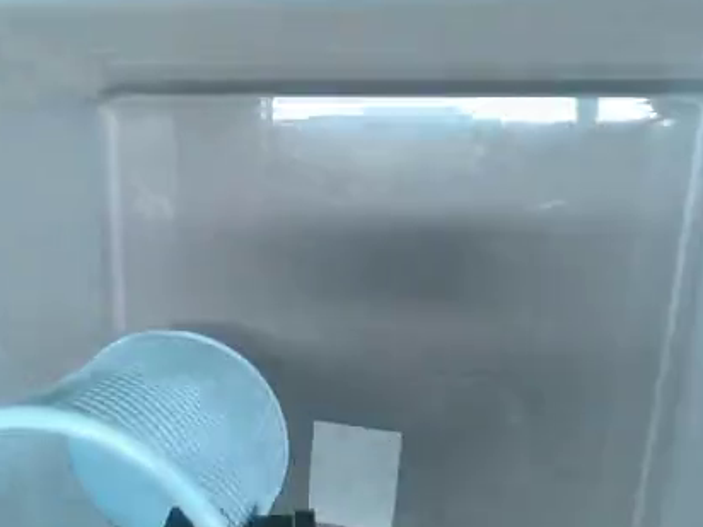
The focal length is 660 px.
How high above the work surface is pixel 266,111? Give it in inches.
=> 0.0 in
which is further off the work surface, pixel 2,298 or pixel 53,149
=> Pixel 2,298
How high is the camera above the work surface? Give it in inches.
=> 9.9 in
